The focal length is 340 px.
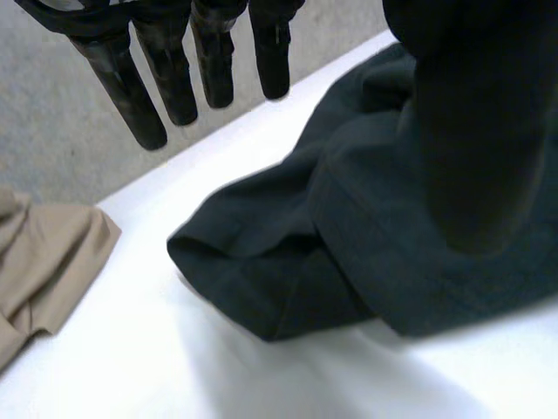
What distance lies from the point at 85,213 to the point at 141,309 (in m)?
0.18

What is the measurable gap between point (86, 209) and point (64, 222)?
0.097ft

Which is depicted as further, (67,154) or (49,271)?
(67,154)

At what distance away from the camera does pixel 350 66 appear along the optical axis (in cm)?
73.9

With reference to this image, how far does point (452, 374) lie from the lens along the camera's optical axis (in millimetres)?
173

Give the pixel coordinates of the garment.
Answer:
(349, 236)

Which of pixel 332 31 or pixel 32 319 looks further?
pixel 332 31

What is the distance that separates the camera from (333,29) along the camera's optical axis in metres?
0.85

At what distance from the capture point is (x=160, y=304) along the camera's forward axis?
299mm

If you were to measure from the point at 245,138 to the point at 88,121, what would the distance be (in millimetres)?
296

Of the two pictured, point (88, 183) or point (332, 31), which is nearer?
point (88, 183)

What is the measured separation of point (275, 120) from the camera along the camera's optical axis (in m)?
0.62

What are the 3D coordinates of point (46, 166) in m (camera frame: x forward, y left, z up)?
(0.611, 0.420, 0.083)

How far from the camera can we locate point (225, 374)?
218 millimetres

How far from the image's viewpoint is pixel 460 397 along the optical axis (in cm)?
16.4

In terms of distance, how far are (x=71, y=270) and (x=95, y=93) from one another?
39.6 cm

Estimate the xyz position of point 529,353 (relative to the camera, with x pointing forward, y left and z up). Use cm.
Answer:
(17.3, -12.7, -7.2)

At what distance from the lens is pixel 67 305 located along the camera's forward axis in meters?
0.34
